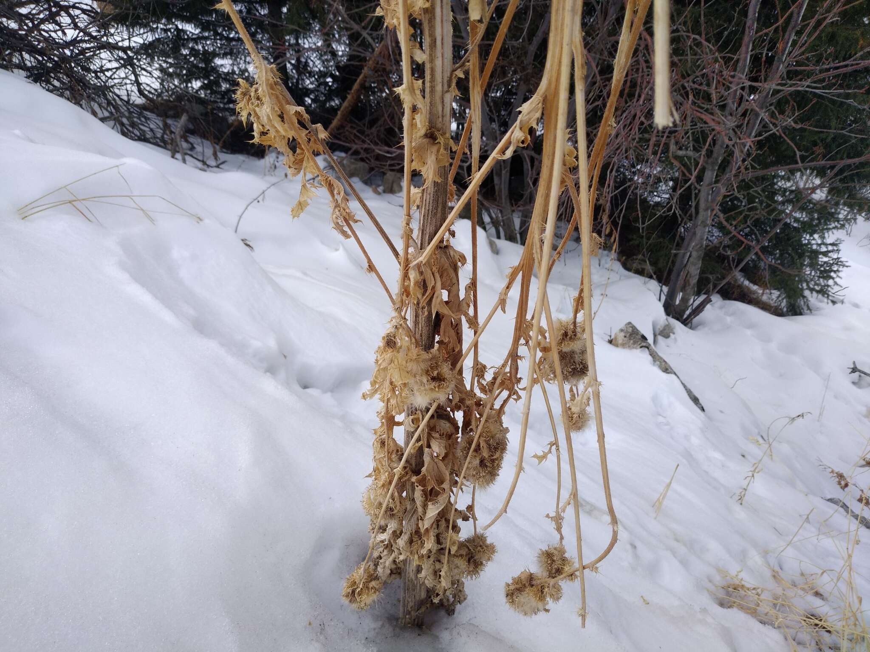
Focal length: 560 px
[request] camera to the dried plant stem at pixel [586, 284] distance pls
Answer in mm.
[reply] I'd estimate 498 mm.
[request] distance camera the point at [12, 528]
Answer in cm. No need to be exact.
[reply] The point at [12, 528] sits about 72 cm away.
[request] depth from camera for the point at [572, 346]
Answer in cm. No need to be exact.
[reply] Estimated at 73 cm.
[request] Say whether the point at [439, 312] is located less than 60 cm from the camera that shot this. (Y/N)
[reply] N.
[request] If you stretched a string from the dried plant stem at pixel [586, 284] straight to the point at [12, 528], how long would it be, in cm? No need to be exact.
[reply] That's roughly 77 cm.
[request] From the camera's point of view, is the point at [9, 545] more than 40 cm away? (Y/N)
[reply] Y.
